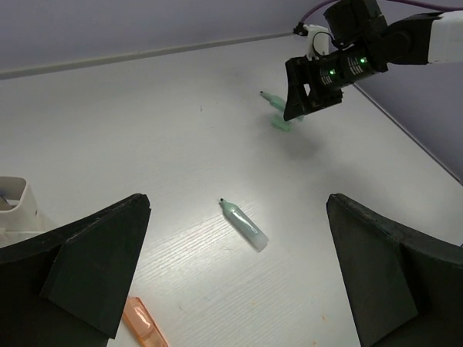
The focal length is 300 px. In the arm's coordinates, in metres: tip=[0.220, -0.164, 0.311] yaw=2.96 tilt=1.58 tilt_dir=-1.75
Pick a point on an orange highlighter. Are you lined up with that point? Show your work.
Orange highlighter: pixel (137, 319)
Going straight down, the gripper lands at: (184, 328)
Error right in the image ≈ -0.058 m
Error up in the image ≈ 0.005 m
Image right, in the arm's axes = (cos(yaw), sin(yaw)) = (cos(2.96), sin(2.96)) = (-0.984, 0.181)
Image up, in the arm's axes = (-sin(yaw), cos(yaw)) = (-0.181, -0.984)
Move = error right × image right + error up × image up = -0.058 × (-0.984, 0.181) + 0.005 × (-0.181, -0.984) = (0.056, -0.015) m
Goal = tip + move = (0.220, -0.164) + (0.056, -0.015) = (0.276, -0.179) m
Length of the move = √(0.056² + (-0.015)²) = 0.058 m
Lined up (within 0.02 m)? 0.058 ≥ 0.02, so no
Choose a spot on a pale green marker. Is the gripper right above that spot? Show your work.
Pale green marker: pixel (239, 220)
Going straight down, the gripper lands at: (184, 328)
Error right in the image ≈ 0.064 m
Error up in the image ≈ 0.158 m
Image right, in the arm's axes = (cos(yaw), sin(yaw)) = (cos(2.96), sin(2.96)) = (-0.984, 0.181)
Image up, in the arm's axes = (-sin(yaw), cos(yaw)) = (-0.181, -0.984)
Move = error right × image right + error up × image up = 0.064 × (-0.984, 0.181) + 0.158 × (-0.181, -0.984) = (-0.092, -0.144) m
Goal = tip + move = (0.220, -0.164) + (-0.092, -0.144) = (0.128, -0.308) m
Length of the move = √((-0.092)² + (-0.144)²) = 0.171 m
Lined up (within 0.02 m)? 0.171 ≥ 0.02, so no
